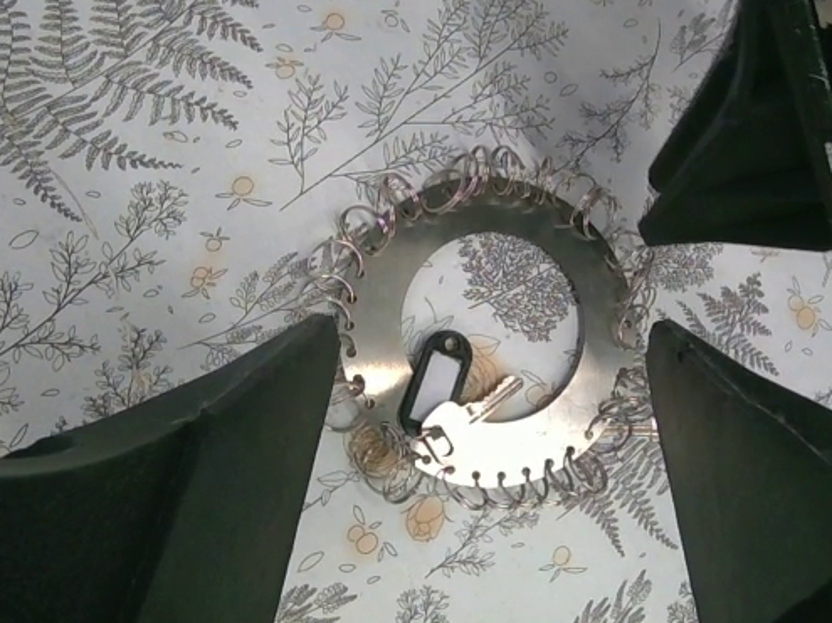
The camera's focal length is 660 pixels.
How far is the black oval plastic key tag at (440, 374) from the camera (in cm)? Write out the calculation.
True size: about 4.5 cm
Edge pixels: (419, 432), (455, 333)
Size in pixels = sqrt((455 - 419)^2 + (432 - 333)^2) = 105 px
Depth = focal length * true size / size in pixels = 660 * 4.5 / 105 = 28.3 cm
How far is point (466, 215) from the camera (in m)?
0.304
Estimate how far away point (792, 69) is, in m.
0.192
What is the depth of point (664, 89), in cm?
34.7
